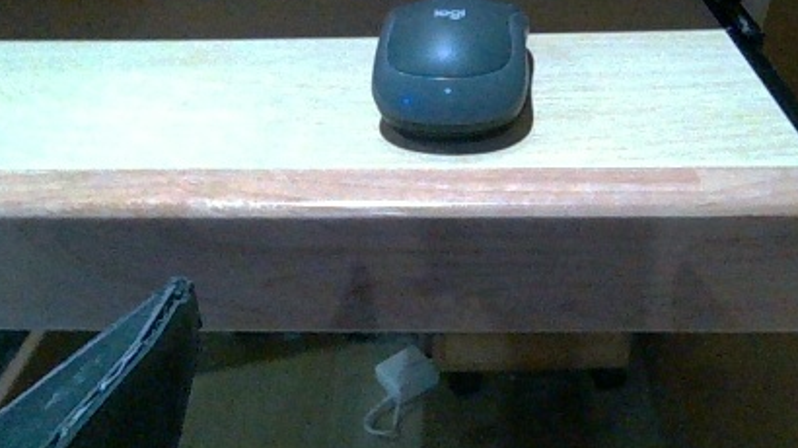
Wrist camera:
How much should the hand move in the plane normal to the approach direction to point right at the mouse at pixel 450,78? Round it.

Left by 1 centimetre, down by 4 centimetres

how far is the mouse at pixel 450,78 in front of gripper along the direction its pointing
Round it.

Roughly 16 centimetres

